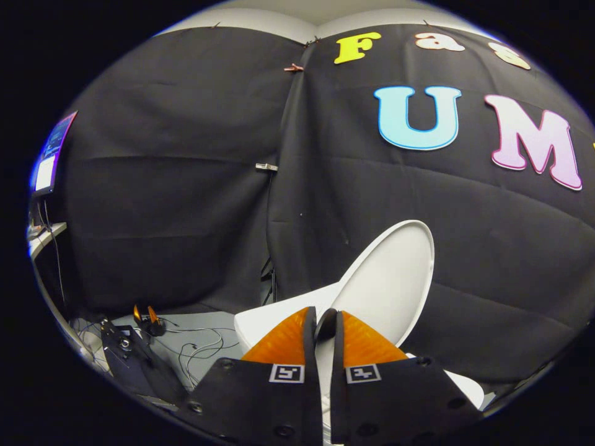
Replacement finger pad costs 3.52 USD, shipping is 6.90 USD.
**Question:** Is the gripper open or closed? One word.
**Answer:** Closed

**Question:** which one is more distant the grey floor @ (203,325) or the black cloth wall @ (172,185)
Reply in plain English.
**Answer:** It would be the grey floor.

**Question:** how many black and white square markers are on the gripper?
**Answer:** There are two.

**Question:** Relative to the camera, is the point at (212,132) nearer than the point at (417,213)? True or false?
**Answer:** False.

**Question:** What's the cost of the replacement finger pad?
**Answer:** 3.52 USD

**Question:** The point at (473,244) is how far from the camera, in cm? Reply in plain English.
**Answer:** Around 43.4 cm.

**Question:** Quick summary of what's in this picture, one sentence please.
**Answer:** A fisheye view of a gripper with orange fingers in front of a white rounded object, with black cloth hung behind it and colourful letters on the cloth.

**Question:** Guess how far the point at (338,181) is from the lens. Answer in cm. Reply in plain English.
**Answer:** It's about 82.3 cm away.

